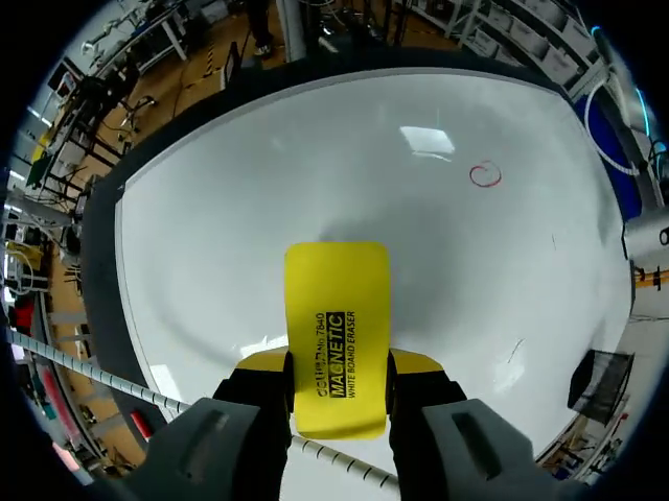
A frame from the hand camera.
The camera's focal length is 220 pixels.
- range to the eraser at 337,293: 9.3 centimeters
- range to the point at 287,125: 16.5 centimeters
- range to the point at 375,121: 16.5 centimeters
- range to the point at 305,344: 9.0 centimeters
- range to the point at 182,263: 14.9 centimeters
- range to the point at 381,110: 16.7 centimeters
